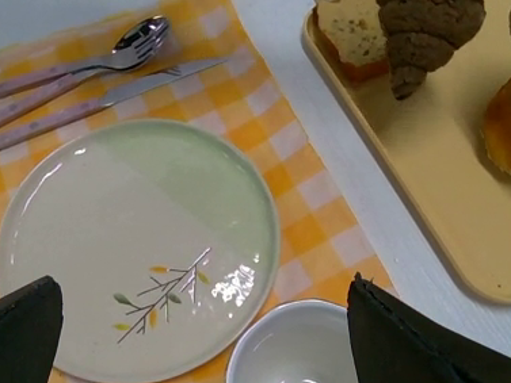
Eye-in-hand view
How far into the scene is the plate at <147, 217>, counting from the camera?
I'd estimate 40.5 cm.
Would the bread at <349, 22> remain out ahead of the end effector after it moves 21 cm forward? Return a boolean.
true
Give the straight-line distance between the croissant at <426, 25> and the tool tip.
roughly 28.6 cm
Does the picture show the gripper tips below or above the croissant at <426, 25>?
In the picture, the gripper tips are below the croissant at <426, 25>.
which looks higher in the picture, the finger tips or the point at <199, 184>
In the picture, the point at <199, 184> appears higher than the finger tips.
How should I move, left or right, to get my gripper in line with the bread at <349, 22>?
Right, judging by the image.
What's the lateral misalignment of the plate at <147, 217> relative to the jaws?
5.6 cm left or so.
